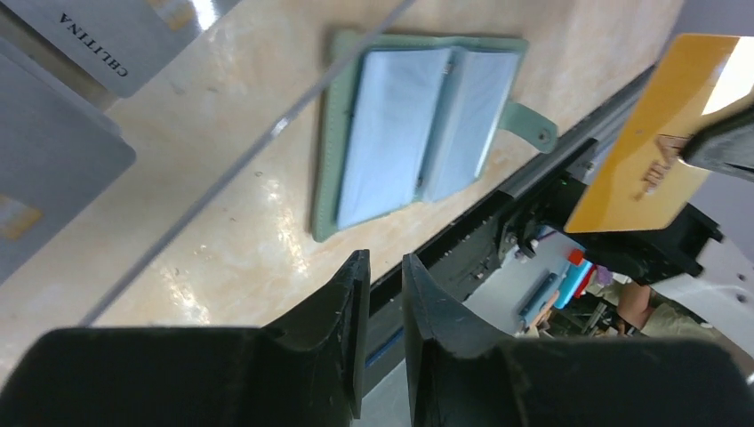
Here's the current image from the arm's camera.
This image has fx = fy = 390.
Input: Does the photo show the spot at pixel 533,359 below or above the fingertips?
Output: Below.
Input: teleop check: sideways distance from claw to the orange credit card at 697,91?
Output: Right 0.107 meters.
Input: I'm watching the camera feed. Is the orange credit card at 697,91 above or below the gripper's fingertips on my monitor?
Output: Above.
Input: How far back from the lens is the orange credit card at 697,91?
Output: 0.129 meters.
